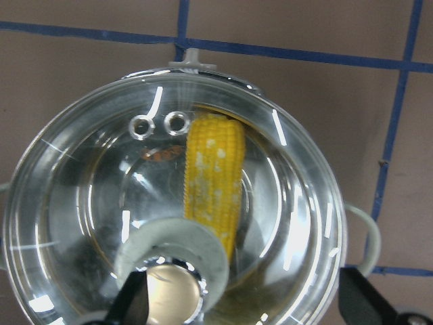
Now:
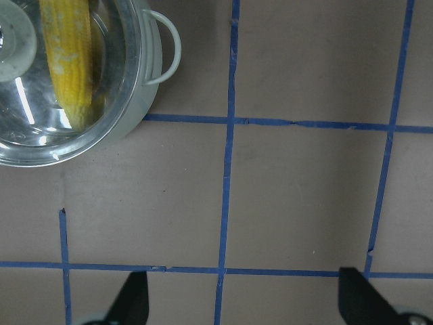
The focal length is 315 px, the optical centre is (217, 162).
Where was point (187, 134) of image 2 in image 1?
hidden
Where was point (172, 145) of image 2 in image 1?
hidden
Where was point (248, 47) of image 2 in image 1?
[397, 191]
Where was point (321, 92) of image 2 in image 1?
out of view
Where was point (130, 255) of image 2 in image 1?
out of view
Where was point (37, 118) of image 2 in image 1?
hidden
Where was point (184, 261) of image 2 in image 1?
out of view
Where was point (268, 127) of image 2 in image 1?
[408, 278]
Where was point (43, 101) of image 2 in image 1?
hidden
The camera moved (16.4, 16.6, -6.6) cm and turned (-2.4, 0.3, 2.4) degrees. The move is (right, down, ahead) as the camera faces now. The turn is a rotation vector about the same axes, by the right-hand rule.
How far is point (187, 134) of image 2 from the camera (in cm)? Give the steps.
In image 1: hidden, so can't triangulate
Depth by eye ≈ 45.4 cm
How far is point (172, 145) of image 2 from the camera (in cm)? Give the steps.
In image 1: hidden, so can't triangulate
Depth by eye ≈ 45.7 cm
